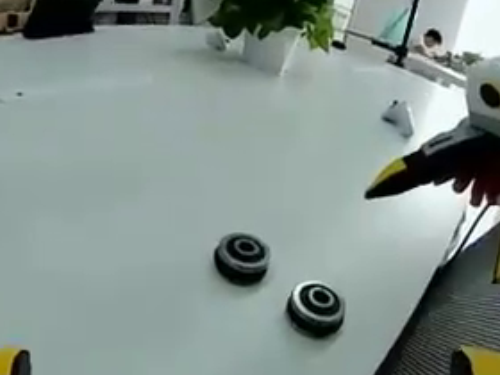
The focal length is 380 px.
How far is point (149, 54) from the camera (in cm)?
86.0
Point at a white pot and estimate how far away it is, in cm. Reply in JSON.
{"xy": [270, 52], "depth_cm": 93.7}
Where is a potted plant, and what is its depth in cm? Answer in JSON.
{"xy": [274, 6], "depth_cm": 85.3}
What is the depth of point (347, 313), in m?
0.281
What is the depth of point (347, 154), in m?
0.569
